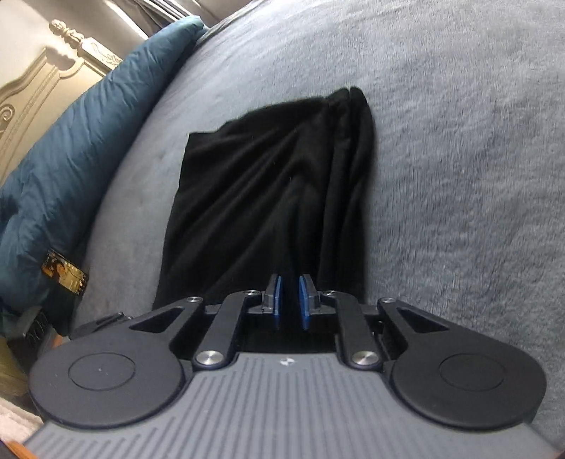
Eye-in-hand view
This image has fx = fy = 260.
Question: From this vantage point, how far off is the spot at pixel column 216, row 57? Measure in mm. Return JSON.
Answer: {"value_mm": 544}

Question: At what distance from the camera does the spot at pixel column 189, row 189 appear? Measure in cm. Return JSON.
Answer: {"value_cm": 27.2}

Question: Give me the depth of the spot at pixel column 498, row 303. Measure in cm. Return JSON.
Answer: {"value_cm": 9.5}

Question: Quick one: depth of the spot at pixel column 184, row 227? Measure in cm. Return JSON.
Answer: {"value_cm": 24.6}

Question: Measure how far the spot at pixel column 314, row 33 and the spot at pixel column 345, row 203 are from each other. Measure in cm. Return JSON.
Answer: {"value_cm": 30.0}

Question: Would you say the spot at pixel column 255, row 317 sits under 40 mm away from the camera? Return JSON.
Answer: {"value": false}

